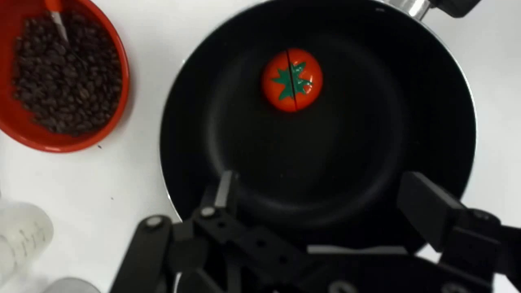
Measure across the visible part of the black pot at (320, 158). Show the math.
True span: about 24.7 cm
Edges: (165, 107), (475, 133)
Apparent span = sqrt((475 - 165)^2 + (133 - 107)^2) = 311 px
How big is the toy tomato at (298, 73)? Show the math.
True span: about 6.1 cm
Edges: (270, 102), (314, 58)
Apparent span = sqrt((314 - 270)^2 + (102 - 58)^2) = 62 px
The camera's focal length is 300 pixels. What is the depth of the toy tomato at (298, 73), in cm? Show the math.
Distance from the camera = focal length * true span / apparent span = 300 * 6.1 / 62 = 29.5 cm
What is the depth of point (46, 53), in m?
0.32
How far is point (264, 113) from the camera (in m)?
0.33
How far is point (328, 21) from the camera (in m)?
0.27
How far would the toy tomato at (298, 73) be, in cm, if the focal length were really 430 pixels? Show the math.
Distance from the camera = focal length * true span / apparent span = 430 * 6.1 / 62 = 42.3 cm
